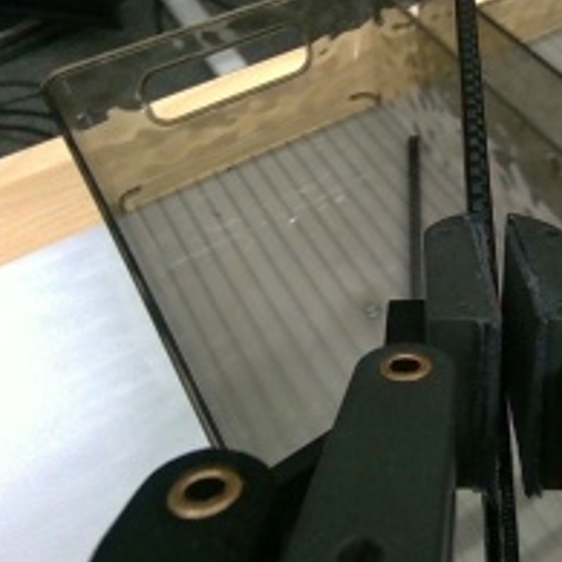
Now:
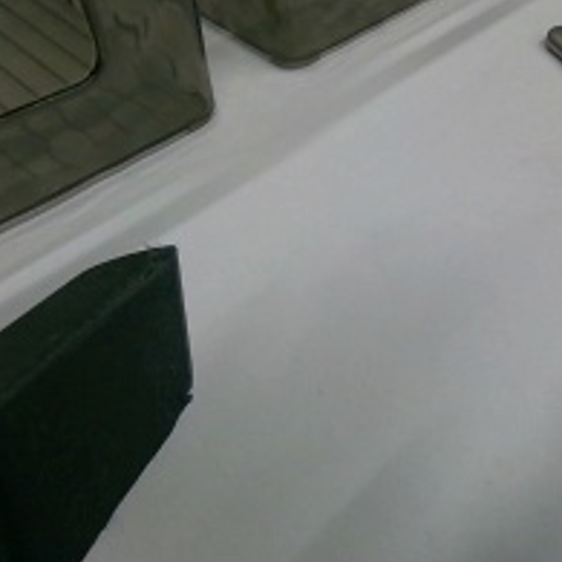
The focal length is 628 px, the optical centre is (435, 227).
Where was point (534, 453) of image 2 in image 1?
out of view
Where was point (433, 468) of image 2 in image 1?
out of view
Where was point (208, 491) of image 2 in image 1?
out of view
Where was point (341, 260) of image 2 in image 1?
out of view
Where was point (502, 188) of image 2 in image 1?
out of view
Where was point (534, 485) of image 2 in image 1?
out of view
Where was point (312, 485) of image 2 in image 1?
out of view
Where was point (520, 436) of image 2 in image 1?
out of view
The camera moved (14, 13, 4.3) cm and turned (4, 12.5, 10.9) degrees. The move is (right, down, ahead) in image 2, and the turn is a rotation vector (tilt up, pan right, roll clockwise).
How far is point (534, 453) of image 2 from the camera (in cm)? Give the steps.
Same point in image 1: out of view, so can't triangulate
Estimated depth ≈ 14.4 cm
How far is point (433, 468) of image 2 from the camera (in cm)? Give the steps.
Same point in image 1: out of view, so can't triangulate
Estimated depth ≈ 14.0 cm
